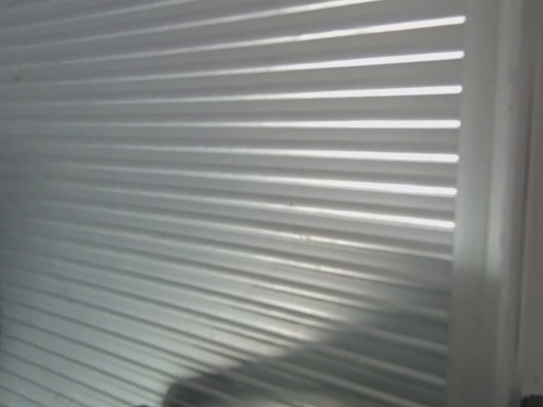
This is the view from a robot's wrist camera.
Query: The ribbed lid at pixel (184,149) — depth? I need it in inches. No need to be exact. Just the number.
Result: 4
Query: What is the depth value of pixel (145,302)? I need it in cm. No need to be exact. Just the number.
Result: 11
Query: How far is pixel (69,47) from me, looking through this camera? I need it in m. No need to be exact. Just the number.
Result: 0.11
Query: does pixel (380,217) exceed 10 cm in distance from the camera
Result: no
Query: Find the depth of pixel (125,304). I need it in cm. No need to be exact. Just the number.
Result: 11
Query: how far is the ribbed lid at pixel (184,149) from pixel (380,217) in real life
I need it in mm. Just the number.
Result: 45
